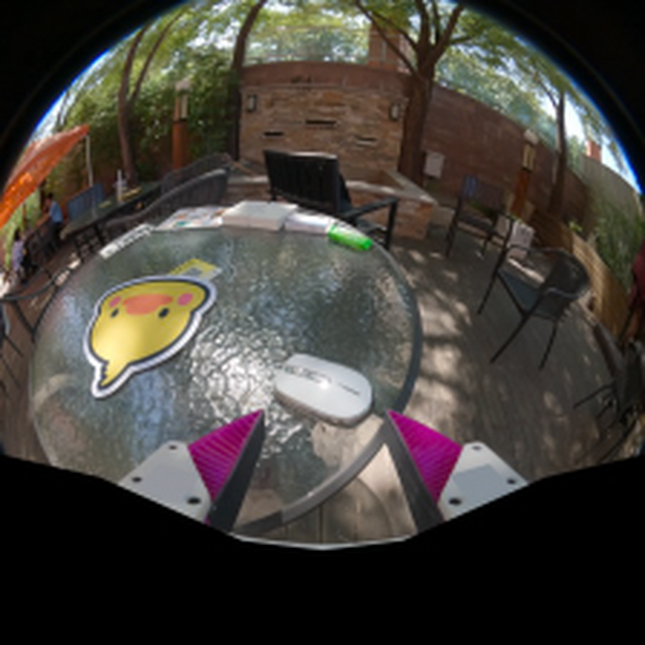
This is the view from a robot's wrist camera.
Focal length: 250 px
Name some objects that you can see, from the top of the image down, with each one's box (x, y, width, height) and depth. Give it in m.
1. black metal chair: [265, 150, 132, 101], 0.958 m
2. black metal chair: [161, 153, 69, 43], 1.871 m
3. black metal chair: [101, 167, 129, 72], 0.847 m
4. black metal chair: [446, 176, 67, 80], 3.235 m
5. white paper stack: [222, 202, 75, 28], 0.532 m
6. white paper stack: [285, 213, 49, 20], 0.534 m
7. green marker: [328, 225, 43, 26], 0.504 m
8. yellow duck mouse pad: [84, 276, 132, 121], 0.288 m
9. white computer mouse: [274, 354, 97, 72], 0.230 m

